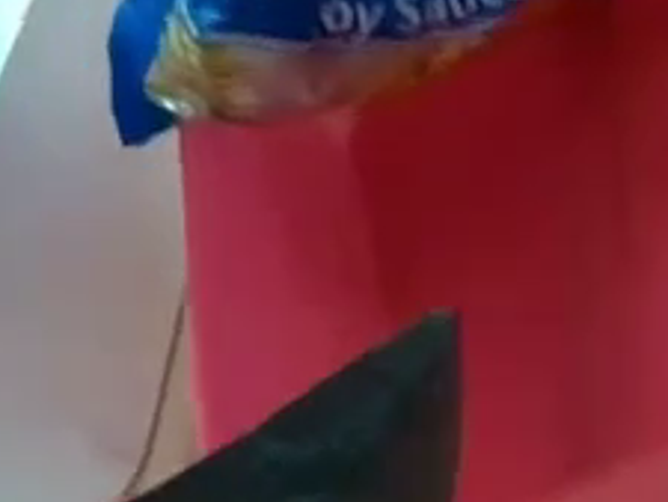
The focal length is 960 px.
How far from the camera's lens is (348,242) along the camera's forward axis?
0.890 feet

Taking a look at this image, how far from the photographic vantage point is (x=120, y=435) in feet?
0.922

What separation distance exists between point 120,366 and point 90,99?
0.243 feet

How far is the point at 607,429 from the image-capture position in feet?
0.671

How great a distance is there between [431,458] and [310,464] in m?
0.023

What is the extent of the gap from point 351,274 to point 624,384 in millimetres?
86

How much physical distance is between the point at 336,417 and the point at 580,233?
0.539 feet

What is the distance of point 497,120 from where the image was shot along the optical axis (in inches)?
10.51

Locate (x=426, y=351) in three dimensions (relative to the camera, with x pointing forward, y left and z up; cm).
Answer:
(9.4, -0.9, -1.0)

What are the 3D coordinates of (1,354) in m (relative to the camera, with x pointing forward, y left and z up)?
(0.251, 0.074, -0.024)

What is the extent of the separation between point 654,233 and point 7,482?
16.5 cm

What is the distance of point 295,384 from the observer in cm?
22.1

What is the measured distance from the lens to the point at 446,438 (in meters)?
0.097

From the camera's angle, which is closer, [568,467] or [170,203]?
[568,467]

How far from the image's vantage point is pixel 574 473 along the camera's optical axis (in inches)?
8.05

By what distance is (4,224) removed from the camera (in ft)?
0.842

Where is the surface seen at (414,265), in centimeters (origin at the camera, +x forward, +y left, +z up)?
(25.9, -2.2, -0.4)

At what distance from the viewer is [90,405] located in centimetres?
27.3

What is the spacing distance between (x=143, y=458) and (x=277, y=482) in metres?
0.223
